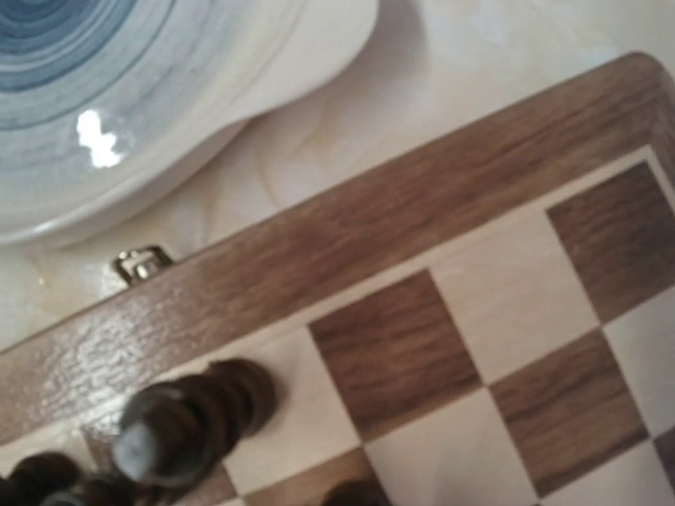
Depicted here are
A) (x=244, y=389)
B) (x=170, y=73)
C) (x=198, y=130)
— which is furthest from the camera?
(x=170, y=73)

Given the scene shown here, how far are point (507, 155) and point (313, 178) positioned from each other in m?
0.053

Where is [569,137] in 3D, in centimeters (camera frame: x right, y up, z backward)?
(5.7, 2.8, -12.1)

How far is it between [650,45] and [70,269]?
0.190 metres

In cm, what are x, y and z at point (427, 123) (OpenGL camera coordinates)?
(2.7, 3.6, -14.8)

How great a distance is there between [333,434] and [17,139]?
124 millimetres

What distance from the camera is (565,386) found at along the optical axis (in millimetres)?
114

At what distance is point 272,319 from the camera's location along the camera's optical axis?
0.392 feet

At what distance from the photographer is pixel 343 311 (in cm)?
11.9

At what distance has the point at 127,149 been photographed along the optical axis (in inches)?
5.61

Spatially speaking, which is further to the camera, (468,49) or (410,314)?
(468,49)

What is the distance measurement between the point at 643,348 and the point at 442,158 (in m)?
0.065

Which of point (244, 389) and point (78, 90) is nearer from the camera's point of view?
point (244, 389)

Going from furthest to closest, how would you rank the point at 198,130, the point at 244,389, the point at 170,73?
1. the point at 170,73
2. the point at 198,130
3. the point at 244,389

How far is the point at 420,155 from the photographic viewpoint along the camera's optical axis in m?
0.122

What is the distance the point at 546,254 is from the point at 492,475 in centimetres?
5.2

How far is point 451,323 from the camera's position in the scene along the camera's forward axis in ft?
0.385

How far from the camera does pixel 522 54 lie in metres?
0.150

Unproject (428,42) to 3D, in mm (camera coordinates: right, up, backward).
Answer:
(28, 62, -151)

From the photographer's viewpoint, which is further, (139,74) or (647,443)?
(139,74)

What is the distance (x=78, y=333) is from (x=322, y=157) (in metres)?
0.079

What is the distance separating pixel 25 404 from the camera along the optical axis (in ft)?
0.395

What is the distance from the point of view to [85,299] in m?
0.147
